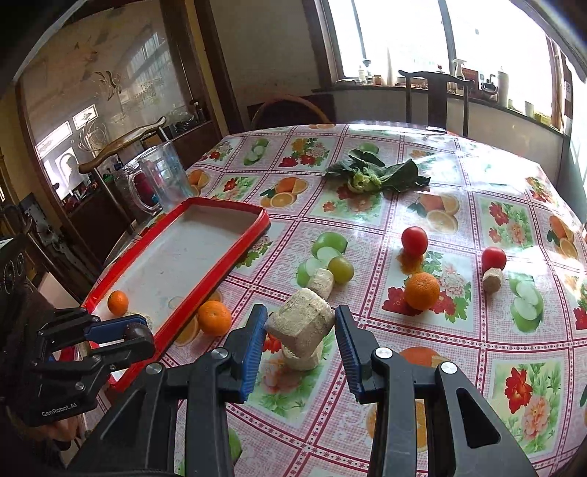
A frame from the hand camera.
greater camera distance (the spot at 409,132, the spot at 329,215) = The spot at 409,132
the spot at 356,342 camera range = 8.8 cm
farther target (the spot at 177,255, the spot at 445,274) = The spot at 177,255
